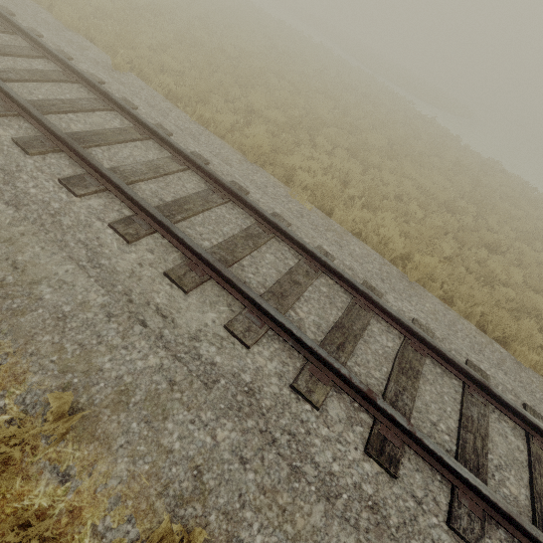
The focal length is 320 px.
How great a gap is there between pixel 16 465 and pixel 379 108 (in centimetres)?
1903

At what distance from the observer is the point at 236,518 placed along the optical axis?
274 cm

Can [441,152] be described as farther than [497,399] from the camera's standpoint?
Yes

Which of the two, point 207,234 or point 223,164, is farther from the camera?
point 223,164

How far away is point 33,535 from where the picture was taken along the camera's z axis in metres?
2.48

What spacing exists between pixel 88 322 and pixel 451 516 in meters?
4.11

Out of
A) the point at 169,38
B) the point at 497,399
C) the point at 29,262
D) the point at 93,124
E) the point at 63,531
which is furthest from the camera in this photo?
the point at 169,38

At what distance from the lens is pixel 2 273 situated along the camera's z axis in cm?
340

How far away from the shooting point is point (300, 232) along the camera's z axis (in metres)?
5.64

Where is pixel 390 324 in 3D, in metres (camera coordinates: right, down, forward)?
(1.80, 0.79, 4.75)

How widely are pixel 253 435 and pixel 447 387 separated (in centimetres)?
288

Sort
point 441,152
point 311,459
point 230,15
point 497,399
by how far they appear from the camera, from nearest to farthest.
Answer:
1. point 311,459
2. point 497,399
3. point 441,152
4. point 230,15

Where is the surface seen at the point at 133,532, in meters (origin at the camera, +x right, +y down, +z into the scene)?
(-1.05, 2.00, 2.60)

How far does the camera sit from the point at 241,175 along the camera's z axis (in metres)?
6.50

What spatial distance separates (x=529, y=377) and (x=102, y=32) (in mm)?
14031

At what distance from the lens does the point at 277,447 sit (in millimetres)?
3190

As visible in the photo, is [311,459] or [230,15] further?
[230,15]

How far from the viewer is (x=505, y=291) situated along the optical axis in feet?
25.3

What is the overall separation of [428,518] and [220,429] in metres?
2.20

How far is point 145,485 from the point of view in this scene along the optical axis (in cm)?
271

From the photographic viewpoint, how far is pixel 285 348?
3.85m

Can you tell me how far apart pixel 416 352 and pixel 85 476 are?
160 inches

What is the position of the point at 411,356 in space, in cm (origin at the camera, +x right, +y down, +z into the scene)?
(199, 119, 446)
